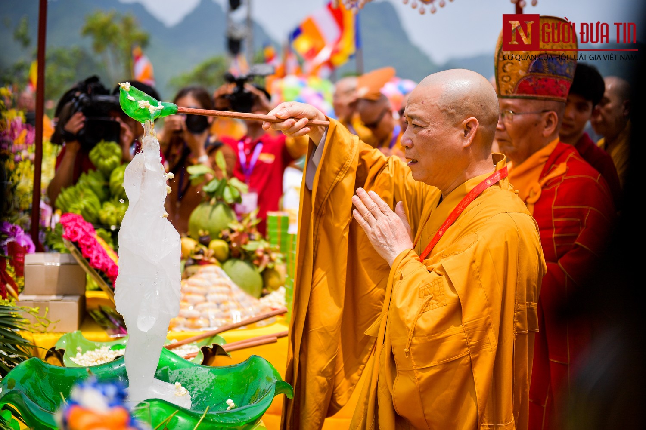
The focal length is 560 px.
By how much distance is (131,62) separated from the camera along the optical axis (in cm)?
2472

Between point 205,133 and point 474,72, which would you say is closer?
point 474,72

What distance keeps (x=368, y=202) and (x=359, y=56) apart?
42.8 ft

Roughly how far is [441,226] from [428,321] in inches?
14.1

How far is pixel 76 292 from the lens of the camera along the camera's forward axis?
2.41m

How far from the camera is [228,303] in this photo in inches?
99.8

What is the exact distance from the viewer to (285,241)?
322 cm

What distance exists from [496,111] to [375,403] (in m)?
0.93

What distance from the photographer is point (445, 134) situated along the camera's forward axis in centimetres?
164

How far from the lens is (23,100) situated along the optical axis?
3.16 m

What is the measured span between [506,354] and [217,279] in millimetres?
1490

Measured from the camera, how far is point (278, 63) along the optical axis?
20.7 meters

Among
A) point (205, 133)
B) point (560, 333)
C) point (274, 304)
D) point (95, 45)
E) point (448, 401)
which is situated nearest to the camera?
point (448, 401)

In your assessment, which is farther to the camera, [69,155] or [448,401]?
[69,155]

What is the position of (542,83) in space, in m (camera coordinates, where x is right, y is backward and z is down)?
(0.94, -2.41, -0.56)

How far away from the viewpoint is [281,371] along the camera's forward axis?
7.63ft

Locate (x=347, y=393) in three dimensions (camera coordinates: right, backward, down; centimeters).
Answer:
(9, -202, 64)

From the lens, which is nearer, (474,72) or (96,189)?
(474,72)

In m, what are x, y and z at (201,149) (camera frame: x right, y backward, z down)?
(-0.80, -3.69, -0.43)

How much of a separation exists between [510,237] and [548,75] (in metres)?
1.18

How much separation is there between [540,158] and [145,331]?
1.82 metres

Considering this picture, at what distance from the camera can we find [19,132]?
2641 millimetres

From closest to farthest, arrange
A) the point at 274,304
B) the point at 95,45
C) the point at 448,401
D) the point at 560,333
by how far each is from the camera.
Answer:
1. the point at 448,401
2. the point at 560,333
3. the point at 274,304
4. the point at 95,45
